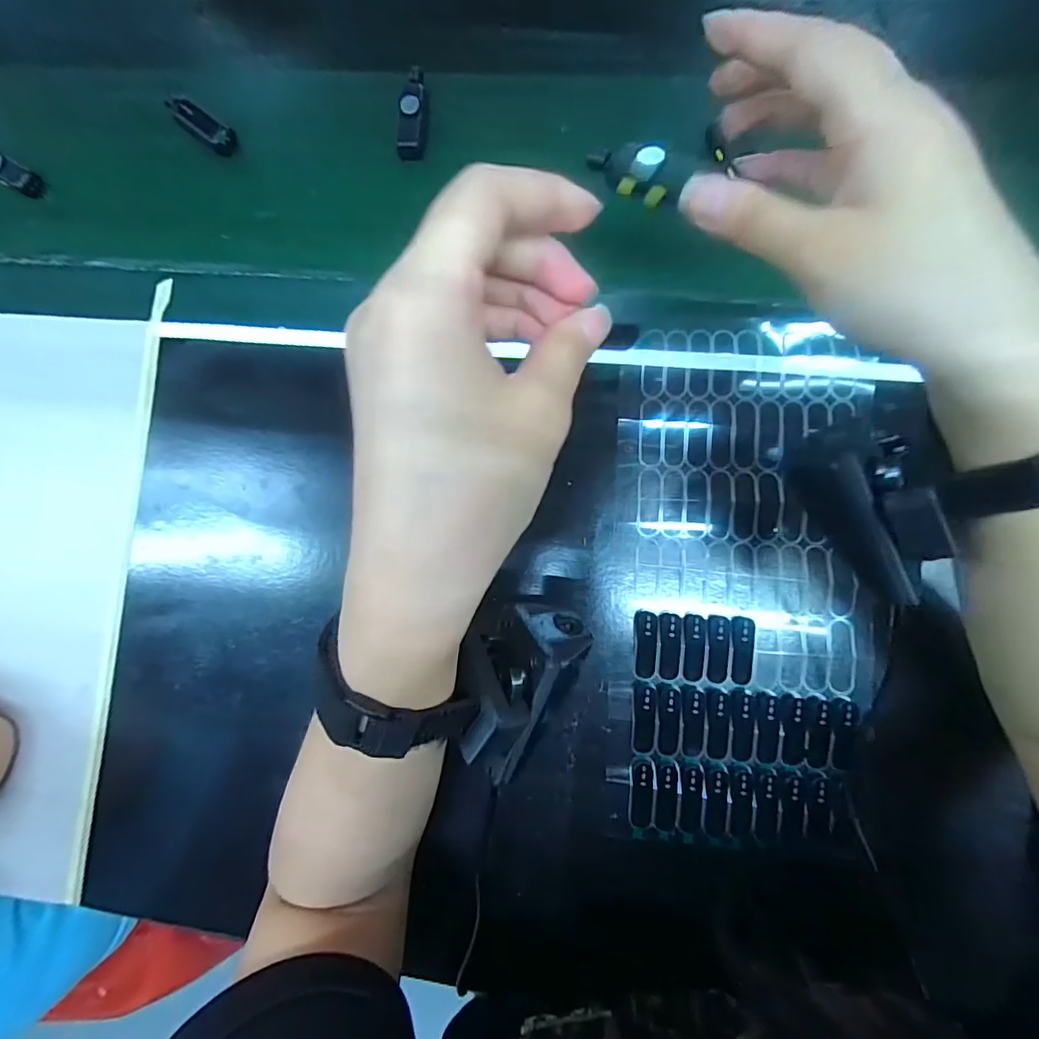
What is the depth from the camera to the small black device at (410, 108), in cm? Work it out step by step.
Edges: (415, 66), (410, 161)
True size across the view ≈ 6.2 cm
Size in the image = √((415 − 410)² + (161 − 66)²) = 95 px
Focal length ≈ 500 px
Depth = focal length × true size / size in the image = 500 × 6.2 / 95 = 32.6 cm
